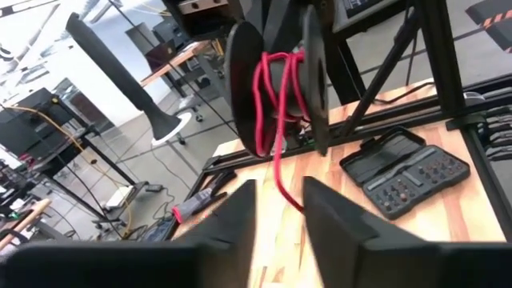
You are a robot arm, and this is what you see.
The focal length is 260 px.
Input: What's the horizontal offset of the open black bit case near (404, 171) from the tool tip in this view in cm? A rough figure will do. Spell it out.
Output: right twenty-six centimetres
Input: the depth at the open black bit case near (404, 171) in cm? A rough figure will do. Spell it out.
Output: forty-seven centimetres
